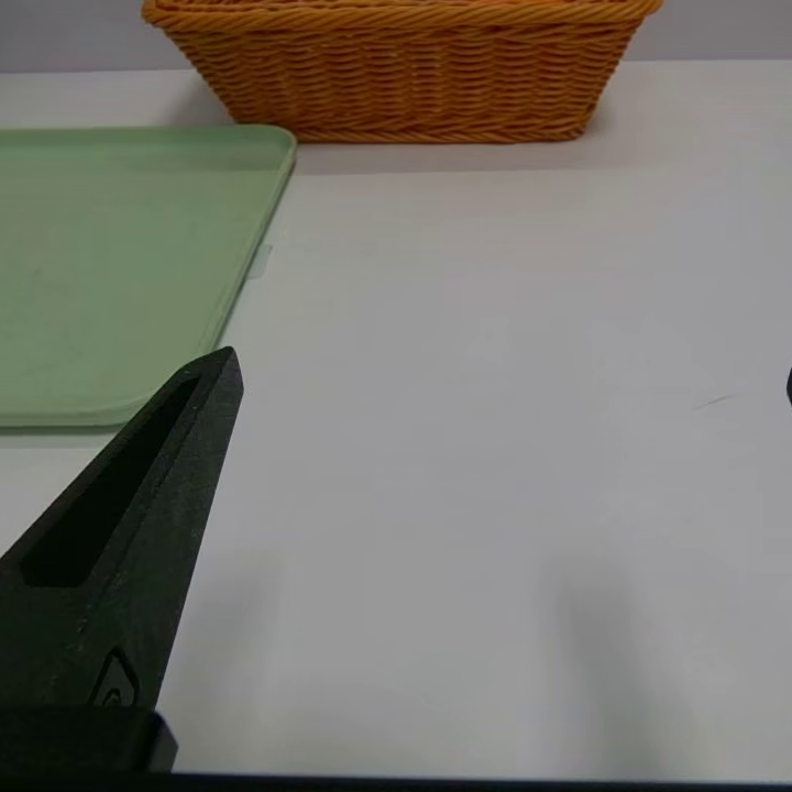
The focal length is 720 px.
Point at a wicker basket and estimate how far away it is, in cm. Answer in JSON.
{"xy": [340, 69], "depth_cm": 40.9}
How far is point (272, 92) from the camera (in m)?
0.43
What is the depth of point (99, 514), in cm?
8.4
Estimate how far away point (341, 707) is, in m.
0.18
